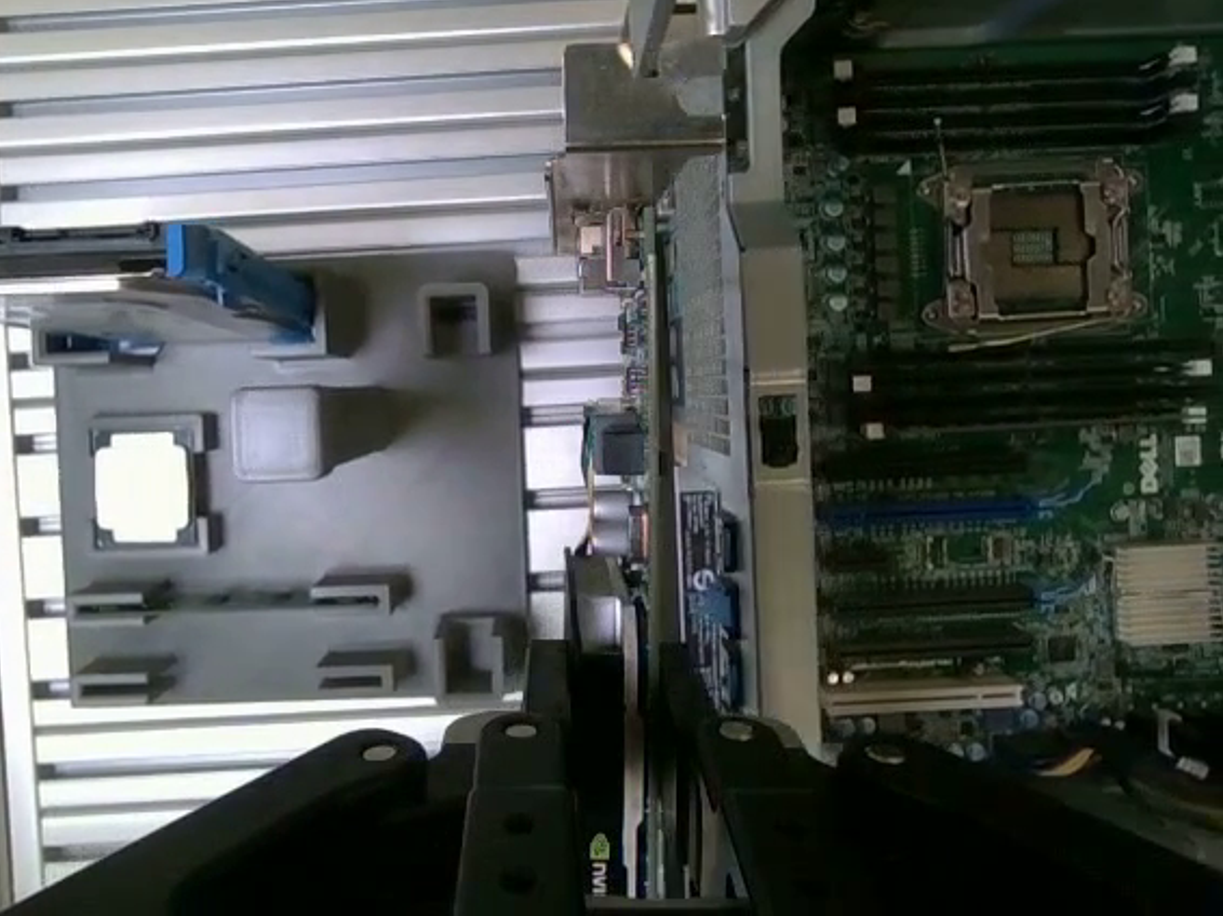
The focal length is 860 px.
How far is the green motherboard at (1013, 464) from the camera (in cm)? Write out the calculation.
True size ≈ 30.5 cm
Endpoints: (1013, 46), (1013, 733)
Apparent size = 733 - 46 = 687 px
Distance = focal length × true size / apparent size = 860 × 30.5 / 687 = 38.2 cm
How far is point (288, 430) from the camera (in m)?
0.261
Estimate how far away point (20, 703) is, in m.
0.408
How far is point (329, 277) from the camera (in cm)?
39.5
